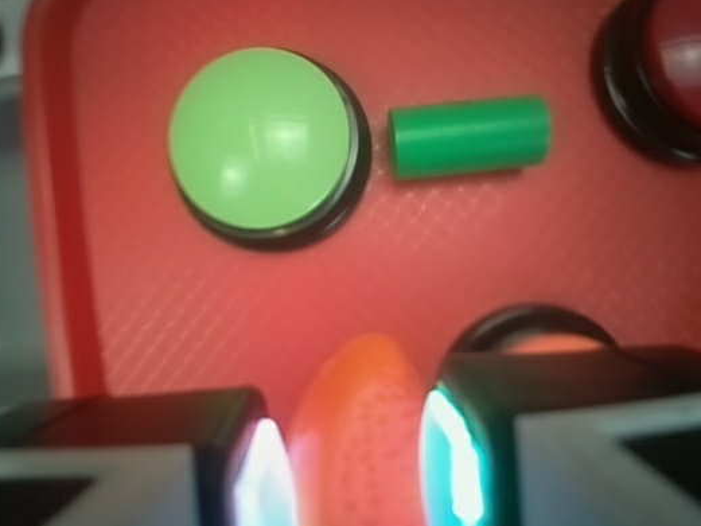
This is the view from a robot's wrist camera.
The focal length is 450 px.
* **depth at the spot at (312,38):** 20.8 centimeters
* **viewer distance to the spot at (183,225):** 20.9 centimeters
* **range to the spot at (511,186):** 20.4 centimeters
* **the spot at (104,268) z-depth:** 20.9 centimeters
